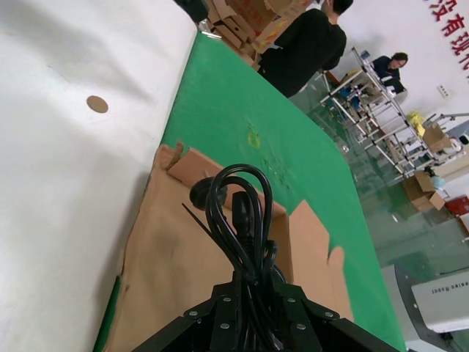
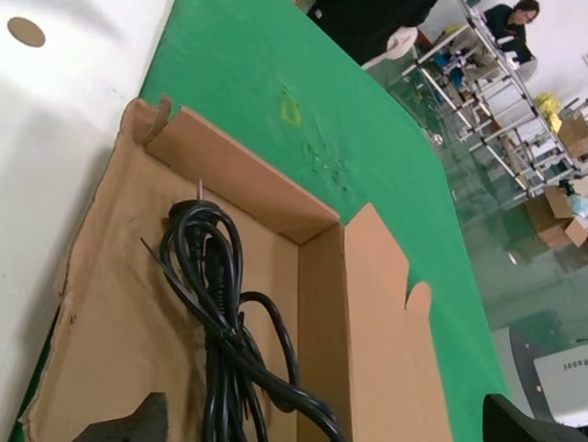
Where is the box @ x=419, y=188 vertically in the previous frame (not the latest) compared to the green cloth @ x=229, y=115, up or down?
Down.
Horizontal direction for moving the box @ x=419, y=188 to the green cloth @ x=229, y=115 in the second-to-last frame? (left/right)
Left.
